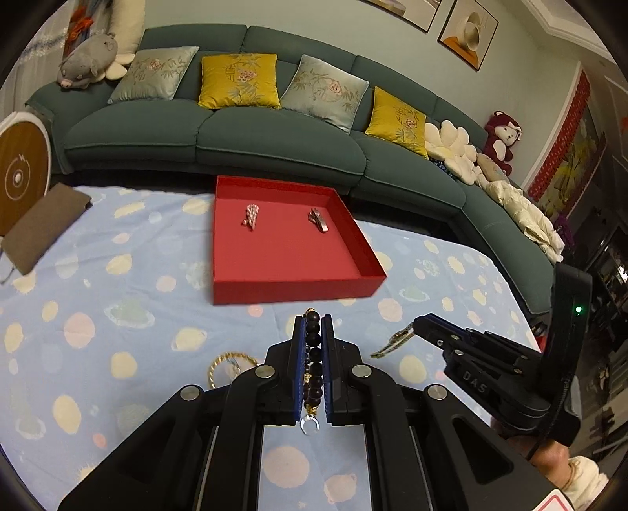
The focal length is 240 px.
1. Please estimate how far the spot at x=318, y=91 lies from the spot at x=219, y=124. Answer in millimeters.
I'd say 589 millimeters.
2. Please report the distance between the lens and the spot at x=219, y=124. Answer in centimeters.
Close to 78.7 centimeters.
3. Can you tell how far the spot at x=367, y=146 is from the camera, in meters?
About 1.060 meters from the camera.
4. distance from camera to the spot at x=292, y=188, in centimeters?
Close to 45.7 centimeters.
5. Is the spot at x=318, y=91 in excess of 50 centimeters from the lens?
Yes.
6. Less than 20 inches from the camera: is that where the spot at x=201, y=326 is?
Yes.
